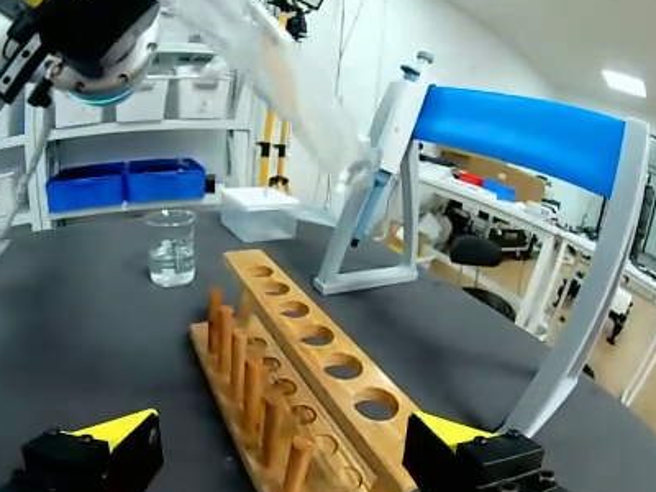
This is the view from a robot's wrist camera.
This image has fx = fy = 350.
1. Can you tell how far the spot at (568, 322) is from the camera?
about 199mm
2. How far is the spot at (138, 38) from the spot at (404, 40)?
about 3219mm
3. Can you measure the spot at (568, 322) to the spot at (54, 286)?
about 547mm
